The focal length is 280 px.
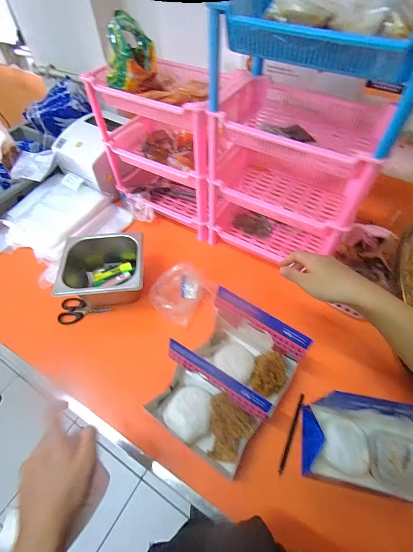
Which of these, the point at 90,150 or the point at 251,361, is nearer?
the point at 251,361

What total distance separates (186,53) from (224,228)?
543mm

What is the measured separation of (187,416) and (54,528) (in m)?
0.225

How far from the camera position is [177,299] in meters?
0.629

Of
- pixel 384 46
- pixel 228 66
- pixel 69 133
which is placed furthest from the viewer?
pixel 69 133

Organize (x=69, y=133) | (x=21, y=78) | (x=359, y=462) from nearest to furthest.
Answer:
(x=359, y=462) < (x=69, y=133) < (x=21, y=78)

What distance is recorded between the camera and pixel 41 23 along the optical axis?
2.683 feet

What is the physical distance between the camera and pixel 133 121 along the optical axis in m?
0.748

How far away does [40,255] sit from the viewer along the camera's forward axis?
69.8cm

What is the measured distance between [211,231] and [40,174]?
1.658ft

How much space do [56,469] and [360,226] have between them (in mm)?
751

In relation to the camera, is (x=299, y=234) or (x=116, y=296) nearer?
(x=116, y=296)

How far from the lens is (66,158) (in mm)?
775

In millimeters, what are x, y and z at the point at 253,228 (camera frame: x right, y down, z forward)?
(130, -132, 763)

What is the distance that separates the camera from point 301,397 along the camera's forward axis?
1.695 feet

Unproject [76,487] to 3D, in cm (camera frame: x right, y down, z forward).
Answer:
(-13.9, 22.8, 29.5)

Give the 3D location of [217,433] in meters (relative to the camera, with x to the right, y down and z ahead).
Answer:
(0.018, 0.254, 0.443)

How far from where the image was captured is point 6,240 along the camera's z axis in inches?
29.21

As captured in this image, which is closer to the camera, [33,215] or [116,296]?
[116,296]

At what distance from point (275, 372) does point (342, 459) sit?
160 millimetres

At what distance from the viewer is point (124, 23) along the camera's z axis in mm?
536

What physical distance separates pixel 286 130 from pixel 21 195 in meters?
0.697

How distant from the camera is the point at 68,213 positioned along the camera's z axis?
74.5cm
